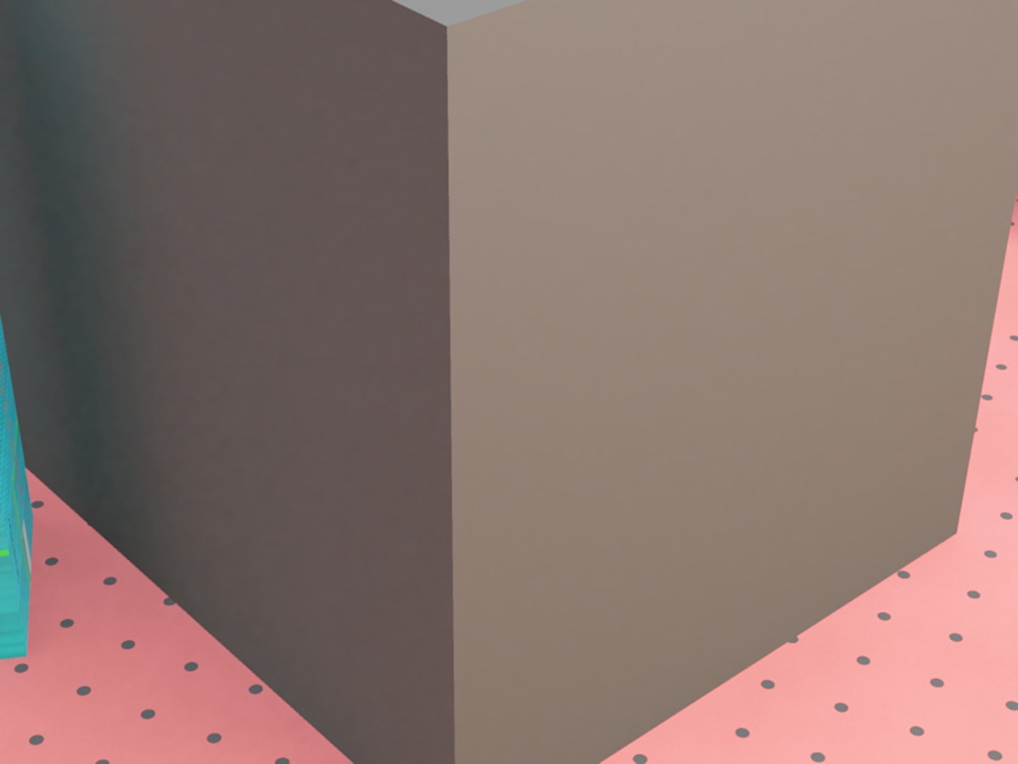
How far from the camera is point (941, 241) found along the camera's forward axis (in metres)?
0.50

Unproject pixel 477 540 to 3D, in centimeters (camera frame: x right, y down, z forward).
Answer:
(-0.7, 3.5, 42.2)

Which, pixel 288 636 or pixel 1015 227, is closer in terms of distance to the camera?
pixel 288 636

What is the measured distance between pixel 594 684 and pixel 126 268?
0.531ft

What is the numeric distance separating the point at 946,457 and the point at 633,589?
0.428ft

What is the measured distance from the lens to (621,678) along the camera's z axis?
487 mm

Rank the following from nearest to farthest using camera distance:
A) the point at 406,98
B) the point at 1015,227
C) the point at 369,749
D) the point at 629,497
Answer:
the point at 406,98 → the point at 629,497 → the point at 369,749 → the point at 1015,227

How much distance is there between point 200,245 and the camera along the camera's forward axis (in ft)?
1.50

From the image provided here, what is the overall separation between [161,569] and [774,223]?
21.4 centimetres

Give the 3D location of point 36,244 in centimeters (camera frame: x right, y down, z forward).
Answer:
(-13.3, -3.9, 53.4)

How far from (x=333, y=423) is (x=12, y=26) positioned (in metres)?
0.15

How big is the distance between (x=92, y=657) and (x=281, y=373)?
13.0 cm

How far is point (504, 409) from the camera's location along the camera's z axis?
40.9 cm

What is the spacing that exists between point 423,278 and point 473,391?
0.092 ft

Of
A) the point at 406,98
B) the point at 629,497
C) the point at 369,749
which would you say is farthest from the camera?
the point at 369,749

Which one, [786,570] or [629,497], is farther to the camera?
[786,570]

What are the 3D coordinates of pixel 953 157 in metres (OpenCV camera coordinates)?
(0.115, -0.058, 0.487)

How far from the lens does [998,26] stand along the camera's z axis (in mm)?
475

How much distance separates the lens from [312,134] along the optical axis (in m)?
0.40

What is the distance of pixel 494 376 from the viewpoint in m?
0.40

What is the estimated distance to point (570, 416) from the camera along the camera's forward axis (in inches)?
16.75

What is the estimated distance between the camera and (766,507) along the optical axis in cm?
49.9
